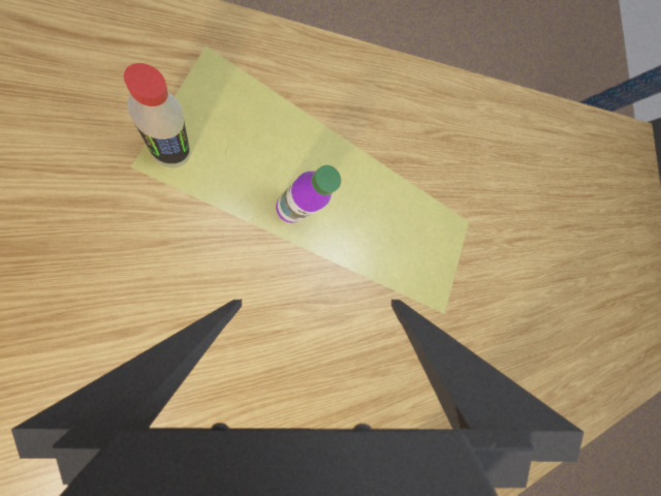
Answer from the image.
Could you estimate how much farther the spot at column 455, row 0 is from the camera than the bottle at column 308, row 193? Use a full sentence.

How much farther the spot at column 455, row 0 is than the bottle at column 308, row 193 from the camera: 165.2 cm.

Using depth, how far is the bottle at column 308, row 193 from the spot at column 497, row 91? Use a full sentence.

The vector from the bottle at column 308, row 193 to the spot at column 497, row 91 has a length of 65.3 cm.

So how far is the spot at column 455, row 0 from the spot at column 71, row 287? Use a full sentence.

The spot at column 71, row 287 lies at a distance from the spot at column 455, row 0 of about 277.9 cm.

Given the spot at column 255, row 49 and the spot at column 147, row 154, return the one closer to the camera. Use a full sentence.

Depth-wise, of the spot at column 255, row 49 and the spot at column 147, row 154, the nearer is the spot at column 147, row 154.

